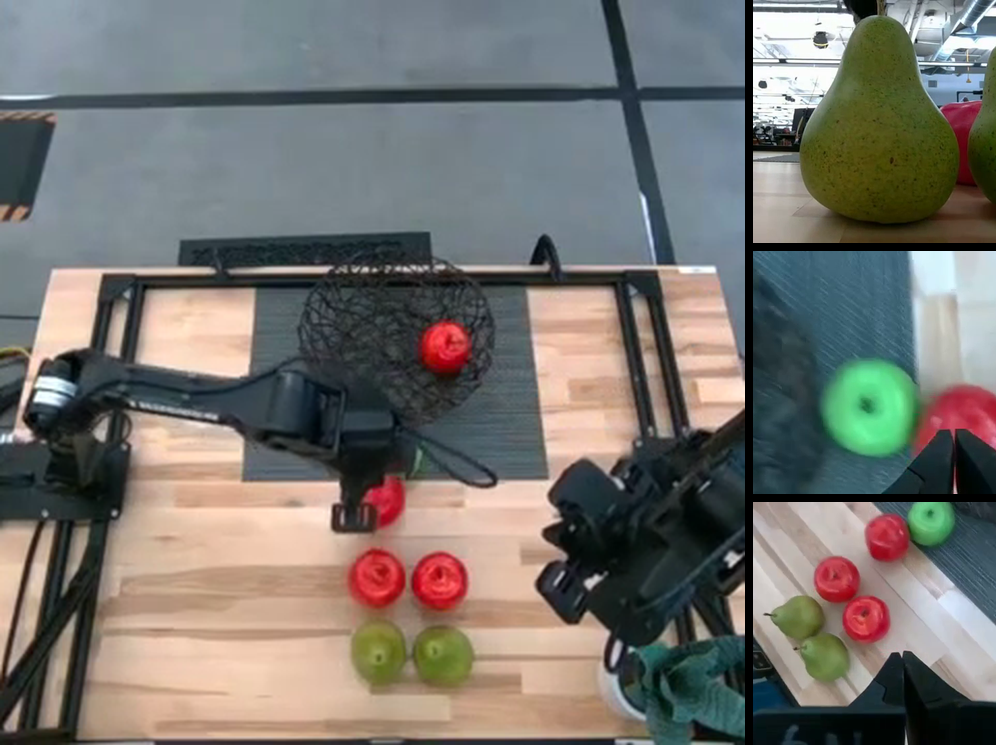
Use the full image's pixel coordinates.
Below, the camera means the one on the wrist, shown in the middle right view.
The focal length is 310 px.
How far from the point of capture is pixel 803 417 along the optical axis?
317 mm

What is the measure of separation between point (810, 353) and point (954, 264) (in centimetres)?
16.7

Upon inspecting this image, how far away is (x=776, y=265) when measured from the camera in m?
0.348

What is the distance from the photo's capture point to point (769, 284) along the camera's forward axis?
347 mm

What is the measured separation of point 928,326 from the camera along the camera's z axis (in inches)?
11.72

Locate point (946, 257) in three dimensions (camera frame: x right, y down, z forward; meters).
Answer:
(0.071, -0.112, 0.301)

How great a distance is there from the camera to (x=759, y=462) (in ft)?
1.050

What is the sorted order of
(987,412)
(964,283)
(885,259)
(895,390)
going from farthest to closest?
(885,259) > (964,283) > (895,390) > (987,412)

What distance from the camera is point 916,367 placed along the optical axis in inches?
11.64

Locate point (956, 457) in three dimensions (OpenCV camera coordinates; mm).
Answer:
(23, 24, 84)

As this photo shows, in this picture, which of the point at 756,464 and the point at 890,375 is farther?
the point at 756,464

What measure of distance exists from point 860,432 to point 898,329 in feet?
0.380

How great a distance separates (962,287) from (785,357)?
18.9 centimetres

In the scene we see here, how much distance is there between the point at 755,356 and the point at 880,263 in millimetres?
158

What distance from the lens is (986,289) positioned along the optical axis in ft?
0.942

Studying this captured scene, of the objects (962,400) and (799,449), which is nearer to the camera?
(962,400)

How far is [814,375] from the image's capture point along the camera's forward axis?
322 mm
